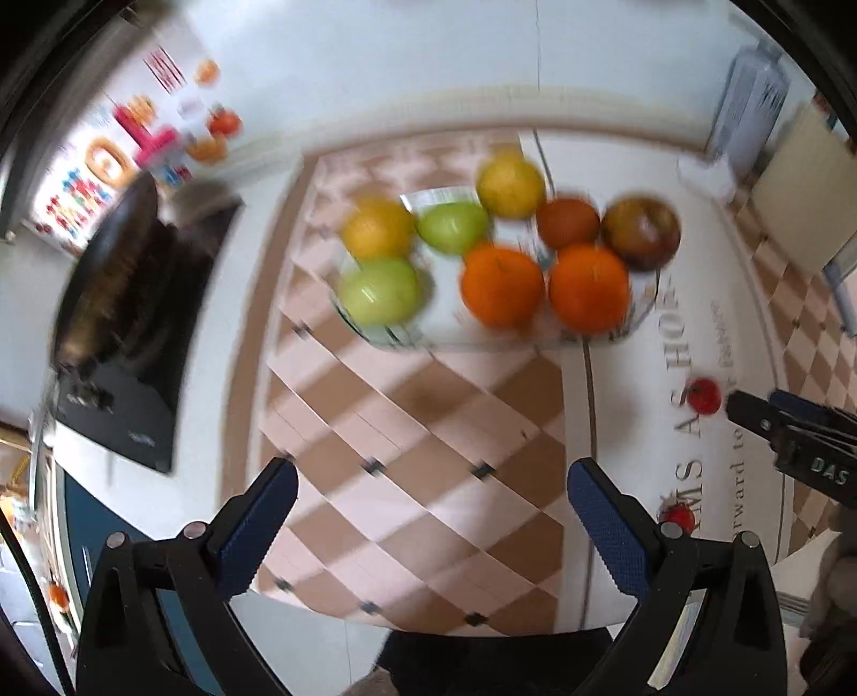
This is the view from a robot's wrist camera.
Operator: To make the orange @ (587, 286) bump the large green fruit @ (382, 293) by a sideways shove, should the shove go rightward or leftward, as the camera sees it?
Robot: leftward
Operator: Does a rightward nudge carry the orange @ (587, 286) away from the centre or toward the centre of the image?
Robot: away from the centre
